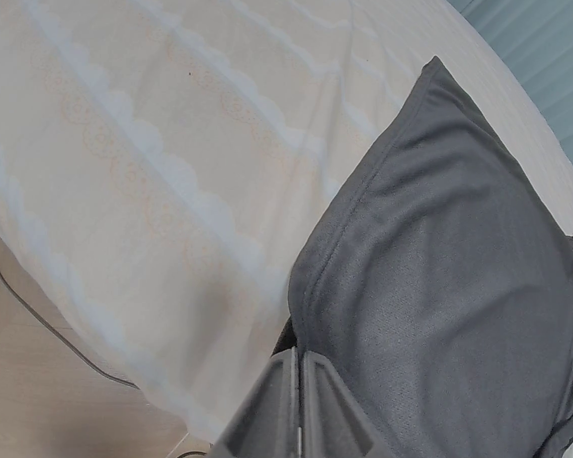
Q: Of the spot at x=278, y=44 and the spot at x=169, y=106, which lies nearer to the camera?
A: The spot at x=169, y=106.
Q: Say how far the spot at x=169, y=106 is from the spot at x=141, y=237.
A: They're about 79 millimetres apart.
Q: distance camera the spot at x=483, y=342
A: The depth is 166 millimetres.
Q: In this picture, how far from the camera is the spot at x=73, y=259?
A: Roughly 104 millimetres.
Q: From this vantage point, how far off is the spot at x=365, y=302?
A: Around 141 millimetres.
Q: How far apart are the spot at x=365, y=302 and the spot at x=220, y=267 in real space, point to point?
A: About 81 millimetres, straight-line.
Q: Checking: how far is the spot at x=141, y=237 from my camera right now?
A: Around 115 millimetres.
